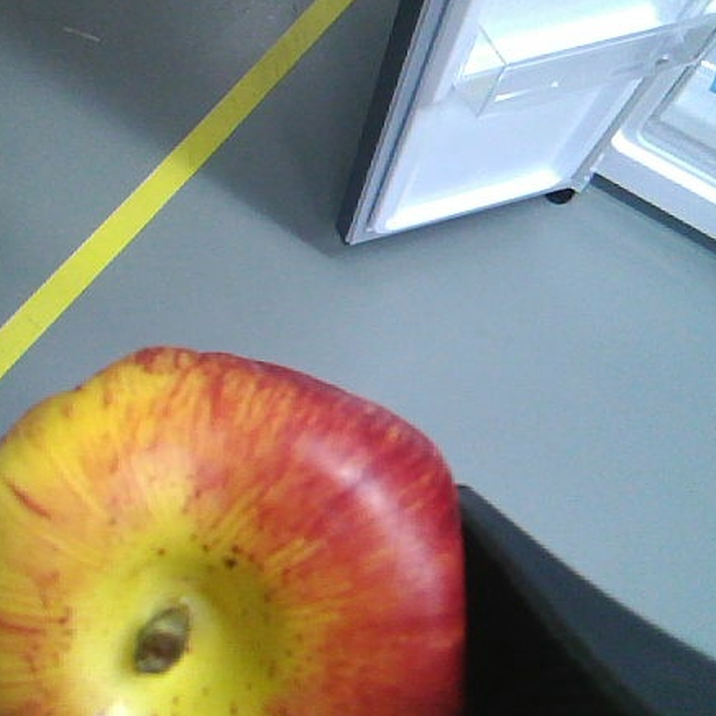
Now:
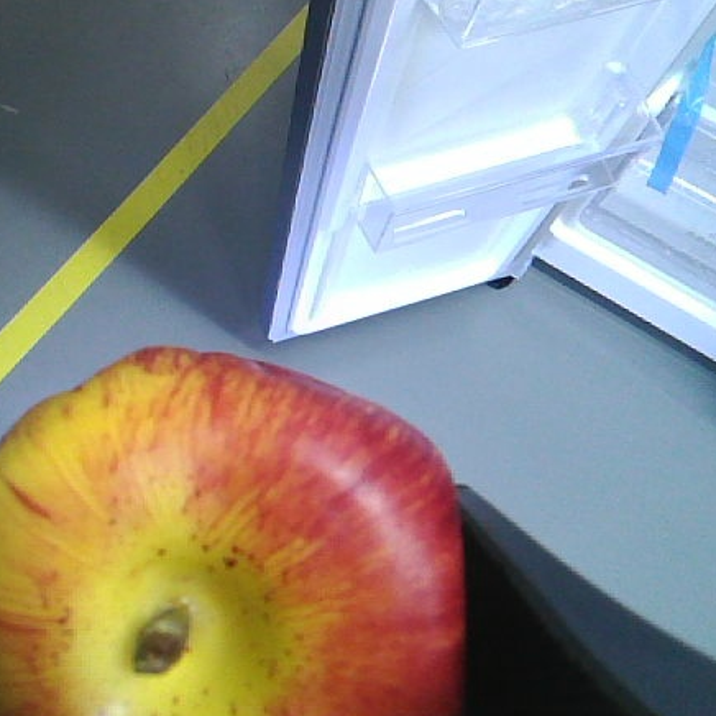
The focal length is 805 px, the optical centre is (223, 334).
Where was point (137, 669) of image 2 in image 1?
moved
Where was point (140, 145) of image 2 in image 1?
[215, 71]
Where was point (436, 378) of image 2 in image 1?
[502, 283]
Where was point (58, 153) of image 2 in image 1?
[137, 77]
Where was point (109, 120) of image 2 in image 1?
[184, 48]
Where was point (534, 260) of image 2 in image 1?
[594, 176]
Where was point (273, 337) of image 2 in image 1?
[351, 240]
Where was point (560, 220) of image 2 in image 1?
[622, 133]
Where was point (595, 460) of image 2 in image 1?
[655, 358]
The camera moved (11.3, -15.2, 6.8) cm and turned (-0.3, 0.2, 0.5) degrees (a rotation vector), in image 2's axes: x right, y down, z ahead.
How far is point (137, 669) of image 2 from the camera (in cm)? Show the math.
Match in image 1: it moved, so can't triangulate
Depth by eye: about 9.3 cm
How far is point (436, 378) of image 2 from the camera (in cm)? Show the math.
Match in image 1: (502, 283)
Lens distortion: small
Corrected for the turn = (502, 283) rotated by (0.3, -0.2, -0.5) degrees = (498, 276)
Shift in y = 276 - 378 = -102 px
Pixels from centre = 276 - 334 = -58 px
Depth = (focal length * move down - pixels from centre * move ahead) / shift = (805 * (-15.2) - (-58) * 6.8) / (-102) = (-12236 - (-394.4)) / (-102) = -11841.6 / (-102) = 116.1 cm
